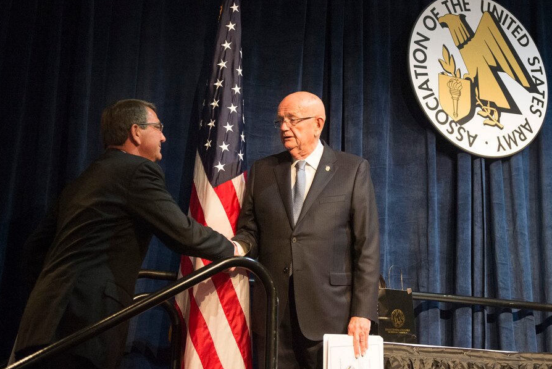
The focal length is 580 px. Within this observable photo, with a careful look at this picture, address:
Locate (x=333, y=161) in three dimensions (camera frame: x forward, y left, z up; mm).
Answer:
(2587, -259, 104)

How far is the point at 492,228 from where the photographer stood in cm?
350

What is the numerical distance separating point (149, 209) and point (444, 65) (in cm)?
227

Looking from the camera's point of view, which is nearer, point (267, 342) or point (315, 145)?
point (267, 342)

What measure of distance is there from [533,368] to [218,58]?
211 cm

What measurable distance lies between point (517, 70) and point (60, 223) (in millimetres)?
2983

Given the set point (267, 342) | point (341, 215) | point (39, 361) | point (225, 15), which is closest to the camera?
point (39, 361)

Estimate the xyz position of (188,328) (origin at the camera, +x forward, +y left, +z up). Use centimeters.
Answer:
(256, 39, -64)

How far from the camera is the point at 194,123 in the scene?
321 centimetres

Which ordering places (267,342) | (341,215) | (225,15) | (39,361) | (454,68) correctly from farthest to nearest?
(454,68) > (225,15) > (341,215) > (267,342) > (39,361)

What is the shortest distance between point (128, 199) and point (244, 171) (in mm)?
849

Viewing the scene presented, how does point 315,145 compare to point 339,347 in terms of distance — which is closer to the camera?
point 339,347

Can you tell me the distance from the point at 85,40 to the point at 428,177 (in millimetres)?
2108

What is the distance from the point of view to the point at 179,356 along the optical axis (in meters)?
2.59

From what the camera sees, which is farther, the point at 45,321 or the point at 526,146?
the point at 526,146

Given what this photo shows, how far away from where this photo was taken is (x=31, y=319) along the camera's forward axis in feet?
6.07

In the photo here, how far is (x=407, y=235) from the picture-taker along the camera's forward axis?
135 inches

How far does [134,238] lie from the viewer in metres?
2.08

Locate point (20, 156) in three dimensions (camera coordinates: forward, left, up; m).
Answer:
(2.93, 1.30, 0.14)

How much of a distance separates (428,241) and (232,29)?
5.45ft

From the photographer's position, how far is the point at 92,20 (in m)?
3.06

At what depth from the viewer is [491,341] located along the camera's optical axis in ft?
11.3

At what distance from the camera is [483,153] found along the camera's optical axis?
139 inches
